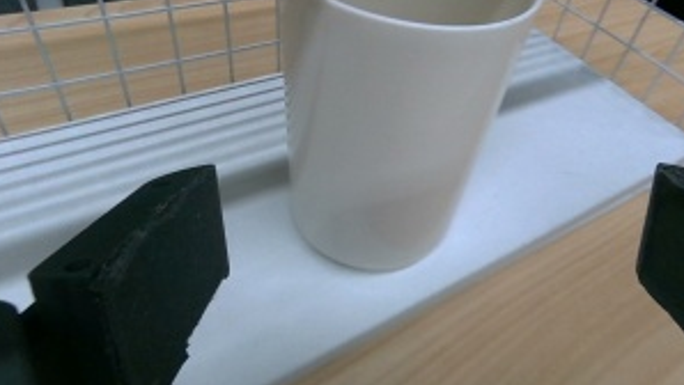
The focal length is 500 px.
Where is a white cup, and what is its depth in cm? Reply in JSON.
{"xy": [412, 1], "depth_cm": 17.1}
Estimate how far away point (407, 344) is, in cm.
18.9
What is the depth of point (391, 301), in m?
0.189
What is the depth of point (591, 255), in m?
0.238
